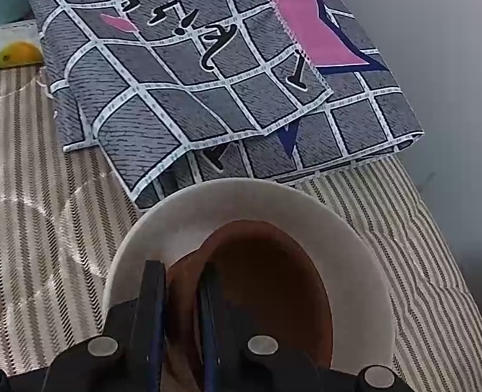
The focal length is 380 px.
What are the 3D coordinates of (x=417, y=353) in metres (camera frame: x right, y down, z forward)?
(0.120, 0.104, 0.216)

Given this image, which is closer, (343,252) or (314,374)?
(314,374)

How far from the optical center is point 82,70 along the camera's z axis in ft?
0.604

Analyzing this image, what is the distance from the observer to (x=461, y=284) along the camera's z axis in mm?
266

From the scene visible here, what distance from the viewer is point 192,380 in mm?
98

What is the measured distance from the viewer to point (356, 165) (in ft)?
0.958

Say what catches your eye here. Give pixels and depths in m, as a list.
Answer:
- folded grey checked cloth (223, 73): 0.248 m

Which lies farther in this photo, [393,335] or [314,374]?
[393,335]

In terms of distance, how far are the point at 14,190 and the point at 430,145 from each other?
42.9 centimetres

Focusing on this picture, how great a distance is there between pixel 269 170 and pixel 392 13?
0.315m

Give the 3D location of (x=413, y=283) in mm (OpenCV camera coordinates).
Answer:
(126, 63, 248)

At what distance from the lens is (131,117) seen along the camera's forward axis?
176mm

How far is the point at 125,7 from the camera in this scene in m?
0.226

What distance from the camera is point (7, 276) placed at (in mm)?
164

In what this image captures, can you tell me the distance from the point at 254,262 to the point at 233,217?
37 millimetres

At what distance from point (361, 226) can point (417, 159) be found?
22.9 cm

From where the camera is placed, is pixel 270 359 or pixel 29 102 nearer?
pixel 270 359

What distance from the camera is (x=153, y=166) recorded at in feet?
0.557
